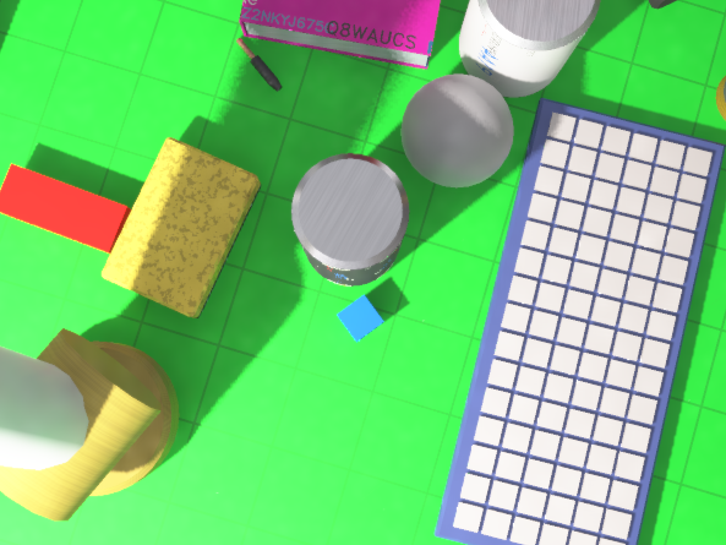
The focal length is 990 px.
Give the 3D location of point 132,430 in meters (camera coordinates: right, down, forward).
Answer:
(-0.128, 0.088, 0.554)

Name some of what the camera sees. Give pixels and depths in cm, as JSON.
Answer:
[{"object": "sponge", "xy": [183, 228], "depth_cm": 64.7}, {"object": "cube", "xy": [360, 319], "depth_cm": 64.6}, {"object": "plug", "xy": [261, 66], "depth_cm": 67.7}, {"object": "block", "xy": [61, 208], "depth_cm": 65.0}]

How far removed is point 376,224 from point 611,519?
25.8 centimetres

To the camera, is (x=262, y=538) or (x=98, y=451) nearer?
(x=98, y=451)

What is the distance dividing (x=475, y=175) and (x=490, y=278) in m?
0.08

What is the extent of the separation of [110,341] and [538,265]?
28.9 cm

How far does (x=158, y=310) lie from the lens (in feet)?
2.19

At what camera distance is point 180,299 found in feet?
2.11

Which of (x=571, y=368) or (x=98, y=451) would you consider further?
(x=571, y=368)

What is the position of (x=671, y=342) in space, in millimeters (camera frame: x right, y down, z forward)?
(205, 46, 654)

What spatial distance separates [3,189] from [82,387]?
18.4 cm

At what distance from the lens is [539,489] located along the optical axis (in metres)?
0.64

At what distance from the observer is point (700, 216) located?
2.172ft

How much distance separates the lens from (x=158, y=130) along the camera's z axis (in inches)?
26.77

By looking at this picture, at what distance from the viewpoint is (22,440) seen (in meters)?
0.49

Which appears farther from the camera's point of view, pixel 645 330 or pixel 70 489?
pixel 645 330

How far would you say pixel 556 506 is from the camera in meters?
0.64

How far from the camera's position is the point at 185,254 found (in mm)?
645
